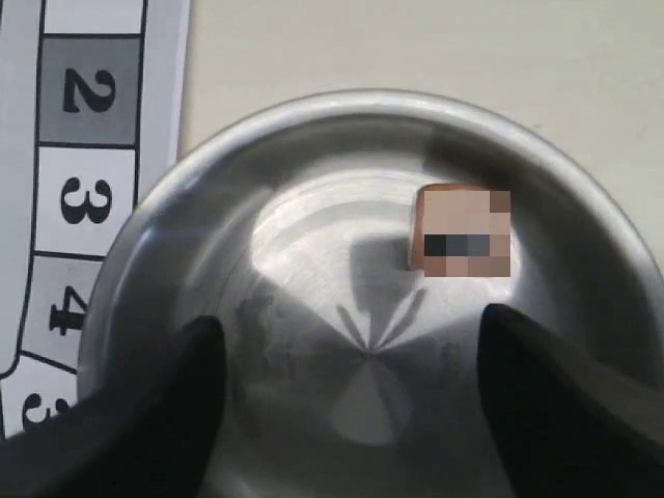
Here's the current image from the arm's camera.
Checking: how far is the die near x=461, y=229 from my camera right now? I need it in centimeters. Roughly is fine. 16
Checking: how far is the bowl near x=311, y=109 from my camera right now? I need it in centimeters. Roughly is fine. 16
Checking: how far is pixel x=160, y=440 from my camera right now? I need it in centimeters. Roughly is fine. 8
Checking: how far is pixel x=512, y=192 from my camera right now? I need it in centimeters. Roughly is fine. 17
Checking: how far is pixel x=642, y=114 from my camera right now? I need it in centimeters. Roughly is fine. 18
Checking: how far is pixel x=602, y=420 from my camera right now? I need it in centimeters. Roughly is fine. 7
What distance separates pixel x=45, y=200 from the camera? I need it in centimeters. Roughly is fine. 21
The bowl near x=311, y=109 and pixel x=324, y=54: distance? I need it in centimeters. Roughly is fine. 5
